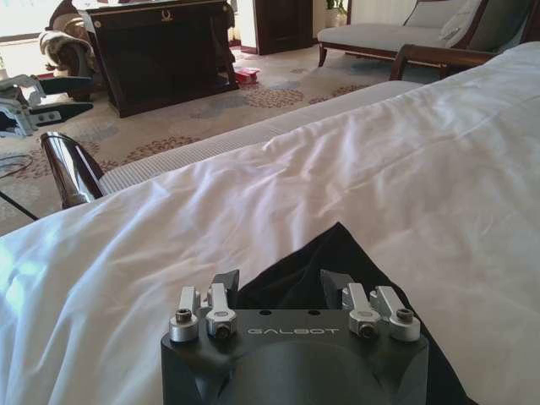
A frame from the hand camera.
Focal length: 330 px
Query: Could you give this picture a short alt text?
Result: A robot gripper reaches over a dark cloth on a white-covered bed in a furnished, carpeted room.
Query: What's the depth of the spot at pixel (61, 165) in this frame? A rough figure will do.
Result: 3 feet.
Query: The spot at pixel (499, 89) is how far from the camera? A rough figure will do.
Result: 3 feet.
Query: For the spot at pixel (146, 147) and the spot seen at (337, 258), which is farther from the camera?
Result: The spot at pixel (146, 147).
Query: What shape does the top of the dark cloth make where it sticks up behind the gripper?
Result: A pointed, triangular corner
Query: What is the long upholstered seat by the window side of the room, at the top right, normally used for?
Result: It is normally used for sitting or lounging on.
